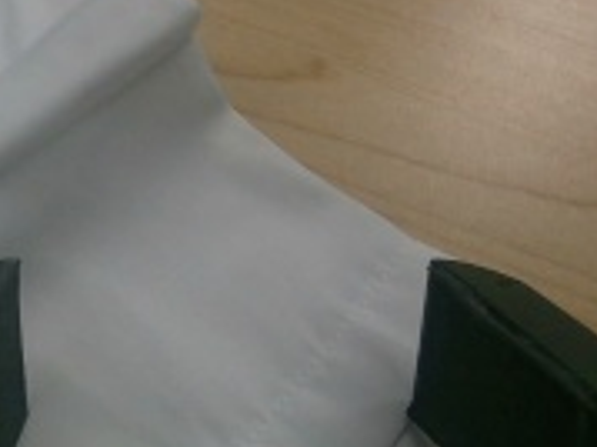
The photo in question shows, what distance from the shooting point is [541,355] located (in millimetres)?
74

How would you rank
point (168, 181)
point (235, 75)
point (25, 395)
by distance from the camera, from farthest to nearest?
point (235, 75) → point (168, 181) → point (25, 395)

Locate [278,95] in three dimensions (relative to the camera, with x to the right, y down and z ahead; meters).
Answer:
(-0.004, -0.025, 0.144)

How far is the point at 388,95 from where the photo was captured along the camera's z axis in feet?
0.49

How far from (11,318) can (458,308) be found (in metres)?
0.05

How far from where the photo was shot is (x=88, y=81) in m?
0.10

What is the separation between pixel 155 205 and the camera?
0.11m

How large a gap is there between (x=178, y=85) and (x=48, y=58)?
0.074 feet

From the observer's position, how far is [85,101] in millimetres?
99

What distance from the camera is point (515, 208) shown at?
0.457 ft

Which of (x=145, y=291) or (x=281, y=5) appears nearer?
(x=145, y=291)

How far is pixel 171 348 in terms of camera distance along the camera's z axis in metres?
0.09

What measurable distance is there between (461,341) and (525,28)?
0.10 metres

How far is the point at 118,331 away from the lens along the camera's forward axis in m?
0.09

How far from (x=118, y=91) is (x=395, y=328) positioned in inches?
2.02

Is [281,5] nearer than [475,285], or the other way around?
[475,285]

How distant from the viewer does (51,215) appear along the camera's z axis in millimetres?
97

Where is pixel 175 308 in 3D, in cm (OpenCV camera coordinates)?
(-1.7, 1.1, 9.6)

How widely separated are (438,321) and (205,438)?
0.103 ft

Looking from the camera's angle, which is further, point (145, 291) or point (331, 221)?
point (331, 221)

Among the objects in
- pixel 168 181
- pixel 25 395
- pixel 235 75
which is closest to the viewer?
pixel 25 395

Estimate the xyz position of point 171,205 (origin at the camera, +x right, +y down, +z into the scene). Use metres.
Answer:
(-0.019, -0.003, 0.107)
